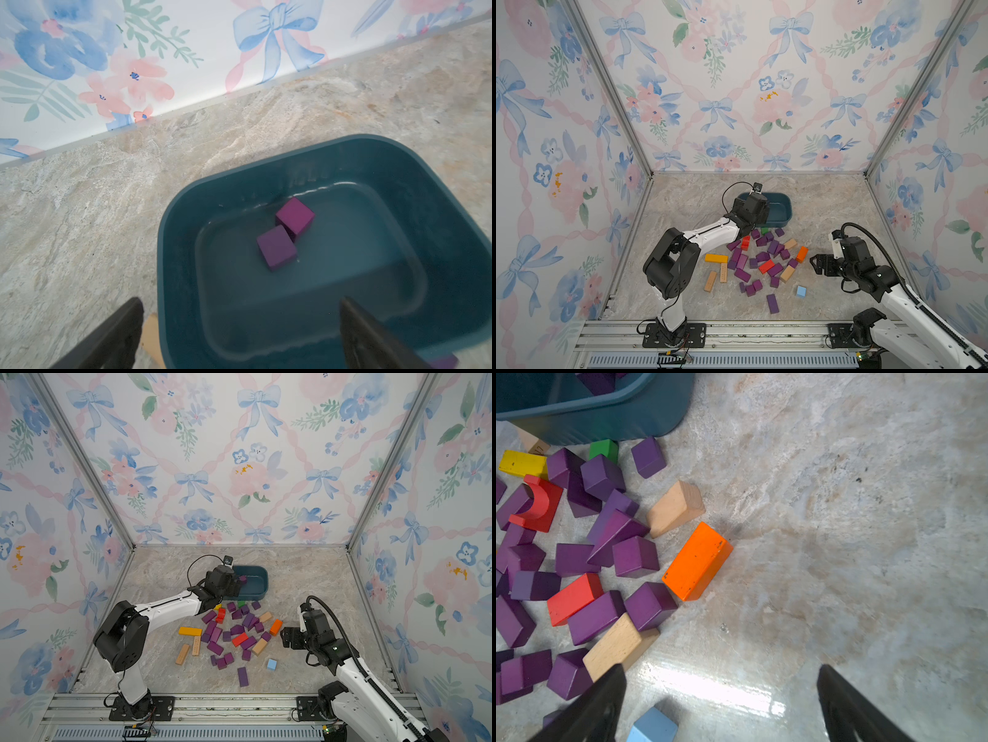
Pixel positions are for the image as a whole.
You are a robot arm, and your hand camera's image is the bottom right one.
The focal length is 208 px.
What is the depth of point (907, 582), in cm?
17.6
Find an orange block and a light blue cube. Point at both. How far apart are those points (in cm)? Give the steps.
Orange block: at (698, 561), depth ≈ 19.5 cm
Light blue cube: at (654, 727), depth ≈ 19.3 cm
Offset in the image plane ≈ 15.0 cm
Depth offset = 19.5 - 19.3 = 0.2 cm
Straight-line distance = √(offset in the image plane² + depth offset²) = √(15.0² + 0.2²) = 15.0 cm
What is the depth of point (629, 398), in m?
0.19
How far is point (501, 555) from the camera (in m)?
0.28
